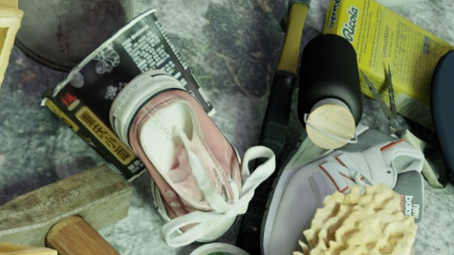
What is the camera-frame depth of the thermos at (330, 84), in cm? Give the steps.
Opposite edges: (331, 34), (331, 150)
True span across the line of sight ≈ 11.5 cm
Span in the image = 150 − 34 = 116 px
Focal length ≈ 880 px
Distance from the camera = focal length × true span ÷ span in the image = 880 × 11.5 ÷ 116 = 87.2 cm
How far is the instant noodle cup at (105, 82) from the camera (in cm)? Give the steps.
Opposite edges: (46, 107), (155, 10)
True span across the line of sight ≈ 13.2 cm
Span in the image = √((155 − 46)² + (107 − 10)²) = 146 px
Distance from the camera = focal length × true span ÷ span in the image = 880 × 13.2 ÷ 146 = 79.6 cm
